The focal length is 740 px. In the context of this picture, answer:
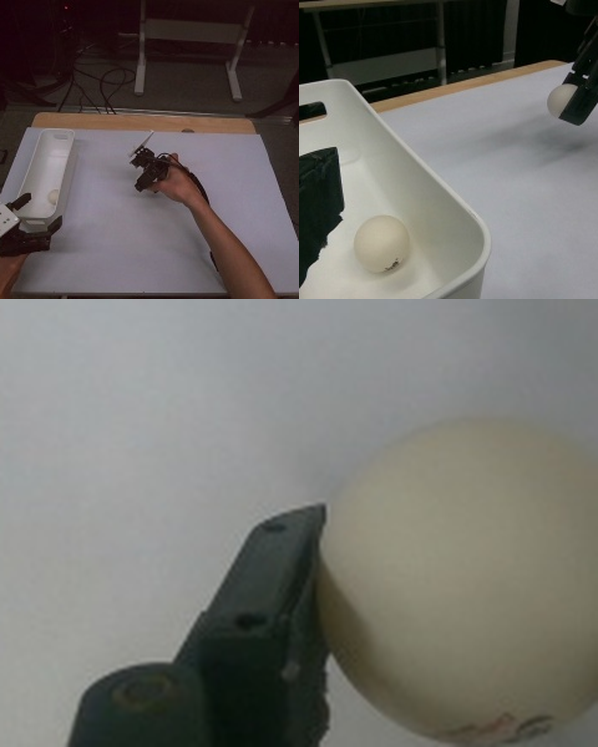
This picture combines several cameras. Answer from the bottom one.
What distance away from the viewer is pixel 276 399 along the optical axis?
0.538 feet

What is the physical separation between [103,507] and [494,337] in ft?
0.306

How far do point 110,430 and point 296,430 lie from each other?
0.135 feet

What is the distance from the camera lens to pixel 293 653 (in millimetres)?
77

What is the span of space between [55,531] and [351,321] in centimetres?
8.0

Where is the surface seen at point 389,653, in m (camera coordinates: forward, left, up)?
(0.083, -0.010, -0.015)

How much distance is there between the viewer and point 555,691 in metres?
0.078

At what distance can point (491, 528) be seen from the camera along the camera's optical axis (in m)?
0.079

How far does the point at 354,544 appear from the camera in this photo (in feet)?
0.282

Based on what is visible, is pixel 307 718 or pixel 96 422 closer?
pixel 307 718

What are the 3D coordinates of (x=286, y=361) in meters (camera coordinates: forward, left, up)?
(0.164, 0.002, 0.035)

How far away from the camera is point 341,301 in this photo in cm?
16.2

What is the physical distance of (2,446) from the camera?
17.3 cm

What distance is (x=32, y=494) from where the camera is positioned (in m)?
0.171

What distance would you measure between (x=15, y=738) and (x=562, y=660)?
5.22 inches

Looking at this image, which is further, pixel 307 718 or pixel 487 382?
pixel 487 382

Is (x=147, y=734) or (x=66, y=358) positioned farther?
(x=66, y=358)

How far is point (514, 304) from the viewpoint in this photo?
0.157 metres

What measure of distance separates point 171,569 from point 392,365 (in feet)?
0.215

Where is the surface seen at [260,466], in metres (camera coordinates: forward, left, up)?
(0.164, 0.008, 0.012)

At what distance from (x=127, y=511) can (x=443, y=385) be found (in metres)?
0.074
